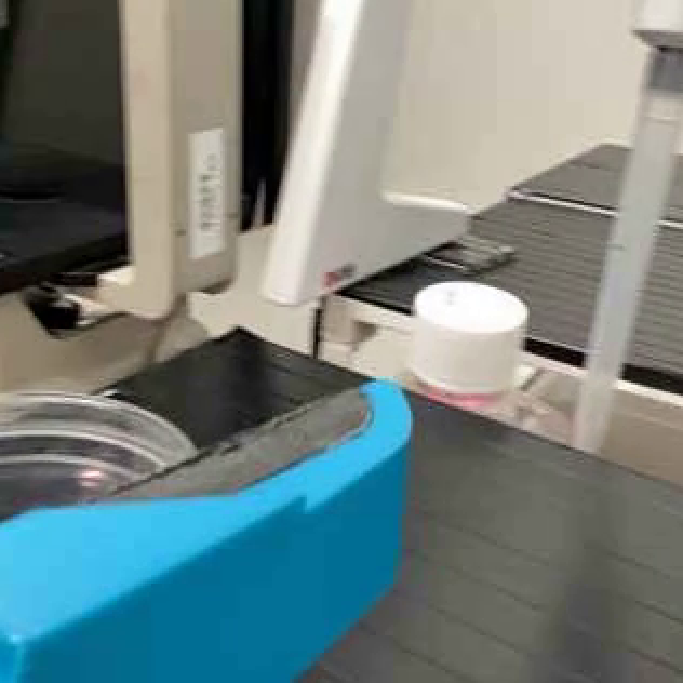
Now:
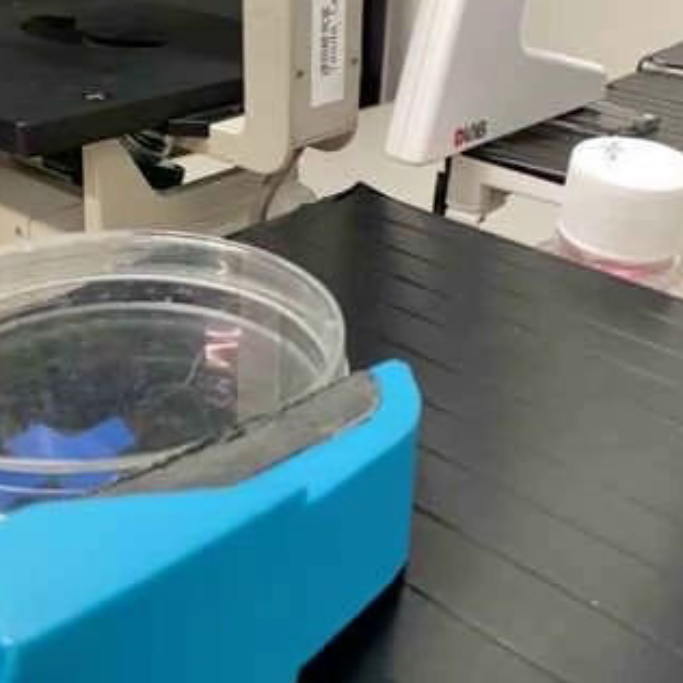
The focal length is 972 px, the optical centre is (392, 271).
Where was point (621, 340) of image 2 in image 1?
[455, 467]
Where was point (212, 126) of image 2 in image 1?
[102, 276]
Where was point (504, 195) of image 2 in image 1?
[374, 329]
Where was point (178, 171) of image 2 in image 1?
[74, 310]
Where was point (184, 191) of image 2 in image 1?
[78, 334]
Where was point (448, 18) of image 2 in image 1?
[313, 179]
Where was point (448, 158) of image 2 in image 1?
[323, 297]
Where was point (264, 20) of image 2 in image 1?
[147, 187]
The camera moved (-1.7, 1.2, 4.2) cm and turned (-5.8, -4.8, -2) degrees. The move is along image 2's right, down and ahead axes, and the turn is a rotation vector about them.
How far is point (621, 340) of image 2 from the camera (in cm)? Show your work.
In image 1: (455, 467)
Lens distortion: small
Without the rotation = (455, 467) rotated by (5.8, 4.8, 2) degrees = (531, 371)
Disparity in x = 531 - 621 = -90 px
Pixels from centre = 531 - 392 = 139 px
Depth = (focal length * move right - pixels from centre * move ahead) / disparity = (972 * (-1.7) - 139 * 4.2) / (-90) = (-1652.4 - 583.8) / (-90) = -2236.2 / (-90) = 24.8 cm
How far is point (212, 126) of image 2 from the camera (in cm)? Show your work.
In image 1: (102, 276)
Lens distortion: small
Without the rotation = (102, 276) rotated by (5.8, 4.8, 2) degrees = (189, 170)
Disparity in y = 170 - 126 = 44 px
Pixels from centre = 170 - 271 = -101 px
Depth = (focal length * move down - pixels from centre * move ahead) / disparity = (972 * 1.2 - (-101) * 4.2) / 44 = (1166.4 - (-424.2)) / 44 = 1590.6 / 44 = 36.1 cm
